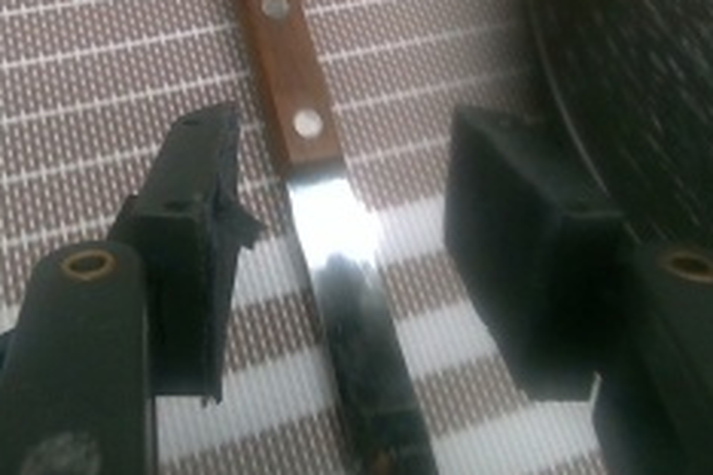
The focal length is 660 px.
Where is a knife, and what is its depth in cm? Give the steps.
Pixel: (336, 229)
Endpoints: (278, 166), (343, 149)
Apparent size = √((343 − 278)² + (166 − 149)²) = 67 px
True size ≈ 1.4 cm
Distance = focal length × true size / apparent size = 660 × 1.4 / 67 = 13.8 cm
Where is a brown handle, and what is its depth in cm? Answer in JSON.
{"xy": [303, 129], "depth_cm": 13.9}
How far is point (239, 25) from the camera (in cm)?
15.2
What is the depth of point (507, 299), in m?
0.09
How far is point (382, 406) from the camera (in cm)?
12.3
